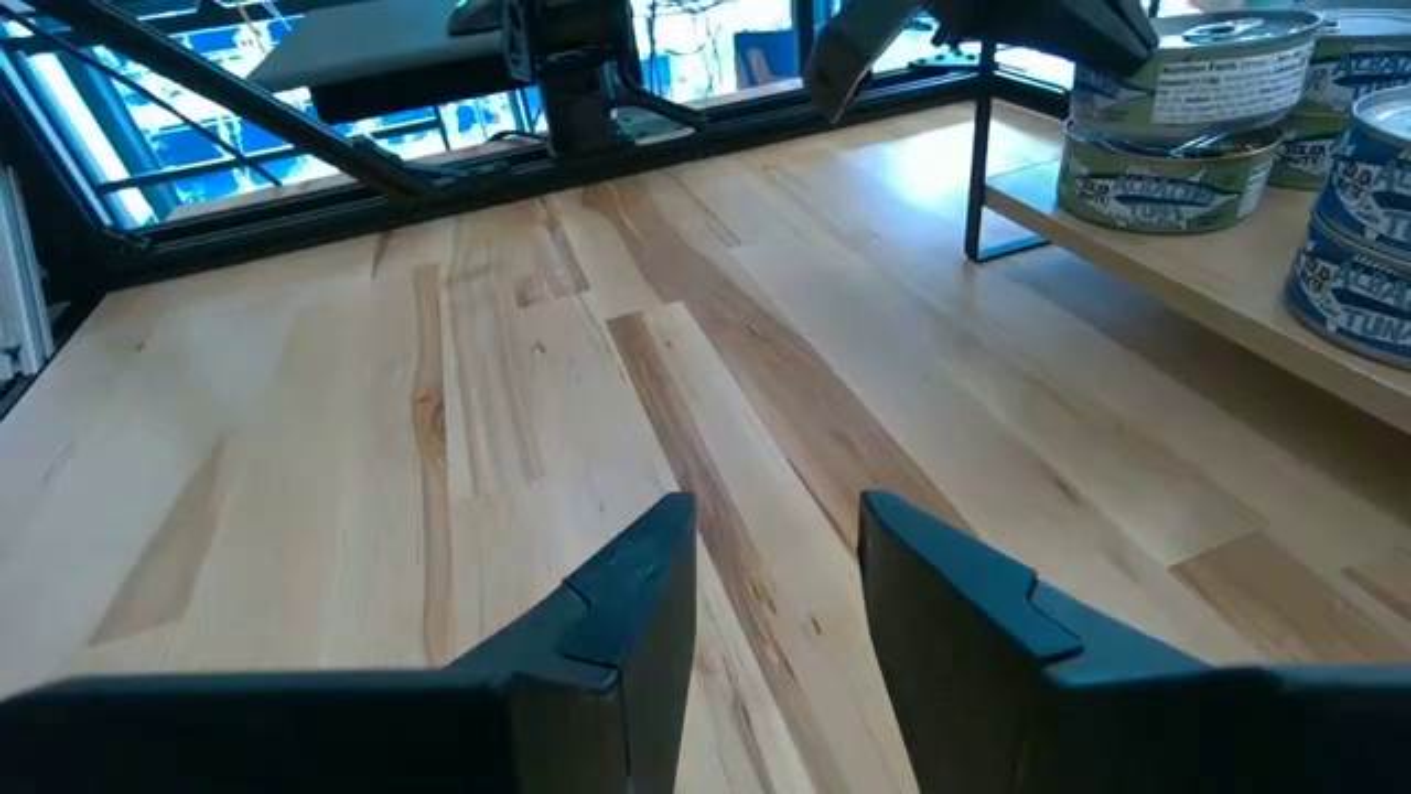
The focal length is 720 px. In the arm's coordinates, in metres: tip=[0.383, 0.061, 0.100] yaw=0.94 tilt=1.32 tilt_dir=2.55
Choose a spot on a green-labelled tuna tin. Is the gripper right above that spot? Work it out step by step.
Green-labelled tuna tin: pixel (1218, 84)
Going straight down, the gripper lands: below the image
Error right in the image ≈ 0.180 m
Error up in the image ≈ 0.216 m
Image right, in the arm's axes = (cos(yaw), sin(yaw)) = (cos(0.94), sin(0.94)) = (0.590, 0.808)
Image up, in the arm's axes = (-sin(yaw), cos(yaw)) = (-0.808, 0.590)
Move = error right × image right + error up × image up = 0.180 × (0.590, 0.808) + 0.216 × (-0.808, 0.590) = (-0.068, 0.273) m
Target = tip + move = (0.383, 0.061) + (-0.068, 0.273) = (0.315, 0.334) m
Distance to move = √((-0.068)² + 0.273²) = 0.281 m
Lined up (within 0.02 m)? 0.281 ≥ 0.02, so no
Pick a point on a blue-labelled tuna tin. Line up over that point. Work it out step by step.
Blue-labelled tuna tin: pixel (1363, 199)
Going straight down, the gripper lands: below the image
Error right in the image ≈ 0.184 m
Error up in the image ≈ 0.135 m
Image right, in the arm's axes = (cos(yaw), sin(yaw)) = (cos(0.94), sin(0.94)) = (0.590, 0.808)
Image up, in the arm's axes = (-sin(yaw), cos(yaw)) = (-0.808, 0.590)
Move = error right × image right + error up × image up = 0.184 × (0.590, 0.808) + 0.135 × (-0.808, 0.590) = (-0.001, 0.228) m
Target = tip + move = (0.383, 0.061) + (-0.001, 0.228) = (0.382, 0.289) m
Distance to move = √((-0.001)² + 0.228²) = 0.228 m
Lined up already (within 0.02 m)? 0.228 ≥ 0.02, so no
